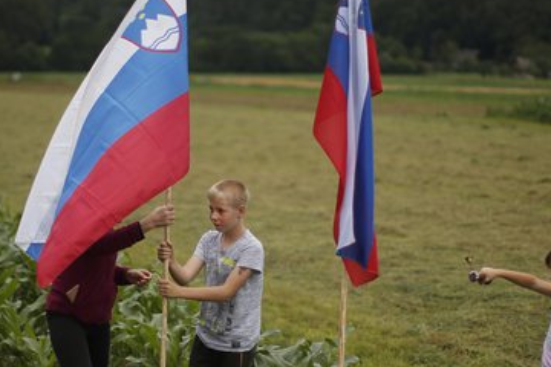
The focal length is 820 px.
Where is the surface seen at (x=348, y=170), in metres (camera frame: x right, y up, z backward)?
(0.42, 0.07, -4.74)

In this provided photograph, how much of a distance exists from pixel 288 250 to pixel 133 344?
6677 millimetres

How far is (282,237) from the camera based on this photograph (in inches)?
534

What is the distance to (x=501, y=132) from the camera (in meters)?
31.6

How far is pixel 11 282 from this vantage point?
6.81 m

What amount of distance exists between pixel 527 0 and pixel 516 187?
50741 mm

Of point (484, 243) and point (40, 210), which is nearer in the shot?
point (40, 210)

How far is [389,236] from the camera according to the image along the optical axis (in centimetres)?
1363

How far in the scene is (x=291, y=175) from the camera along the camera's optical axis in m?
21.6

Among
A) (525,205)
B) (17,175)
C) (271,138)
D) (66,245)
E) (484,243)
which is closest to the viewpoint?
(66,245)

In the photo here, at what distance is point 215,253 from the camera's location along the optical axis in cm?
464

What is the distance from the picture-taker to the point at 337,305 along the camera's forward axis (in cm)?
956

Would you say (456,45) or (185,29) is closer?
(185,29)

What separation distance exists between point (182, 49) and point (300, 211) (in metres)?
11.2

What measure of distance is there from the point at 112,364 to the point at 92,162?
2149 mm

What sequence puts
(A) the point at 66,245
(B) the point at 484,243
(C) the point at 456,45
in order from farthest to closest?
(C) the point at 456,45 → (B) the point at 484,243 → (A) the point at 66,245

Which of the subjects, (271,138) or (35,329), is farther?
(271,138)

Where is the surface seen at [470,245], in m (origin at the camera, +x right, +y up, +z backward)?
(3.01, -0.96, -12.73)

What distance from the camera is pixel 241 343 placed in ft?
15.1

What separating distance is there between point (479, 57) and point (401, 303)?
66551 mm

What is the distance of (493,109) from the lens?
4135 cm

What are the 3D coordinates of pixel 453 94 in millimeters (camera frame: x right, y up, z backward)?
(11911, 5983, -55161)

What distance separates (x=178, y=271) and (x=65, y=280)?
0.65 meters
